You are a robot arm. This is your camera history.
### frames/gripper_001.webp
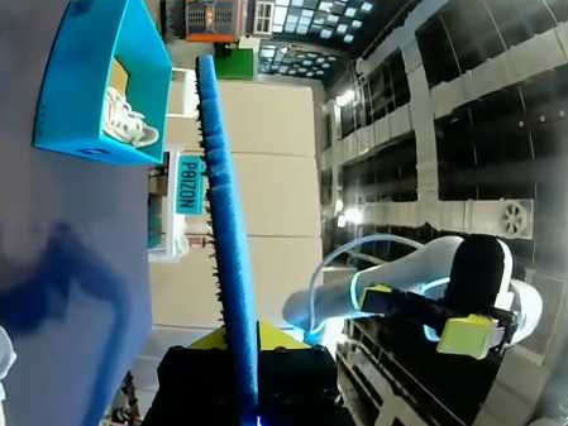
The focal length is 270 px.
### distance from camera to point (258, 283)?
7.3 feet

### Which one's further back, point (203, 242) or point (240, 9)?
Point (240, 9)

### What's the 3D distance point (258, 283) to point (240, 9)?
10.8 feet

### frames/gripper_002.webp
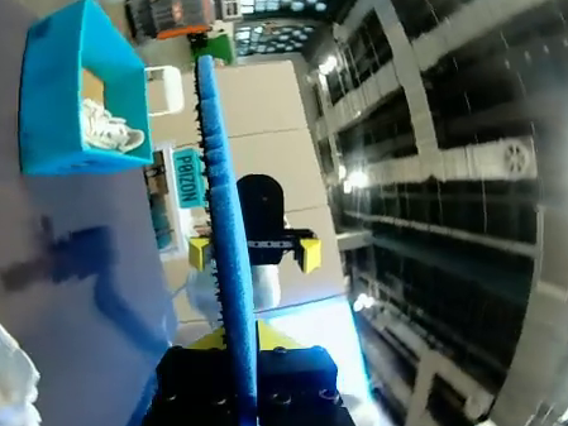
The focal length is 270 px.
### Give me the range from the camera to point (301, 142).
8.2 feet

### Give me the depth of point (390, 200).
20.0 feet

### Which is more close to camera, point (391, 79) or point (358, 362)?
Point (358, 362)

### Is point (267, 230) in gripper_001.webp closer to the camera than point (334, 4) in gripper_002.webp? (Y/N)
Y

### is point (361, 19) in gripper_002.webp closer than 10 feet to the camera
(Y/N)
N

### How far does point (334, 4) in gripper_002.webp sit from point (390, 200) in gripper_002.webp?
18.8 feet

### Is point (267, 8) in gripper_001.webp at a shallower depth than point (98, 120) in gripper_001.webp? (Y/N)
N

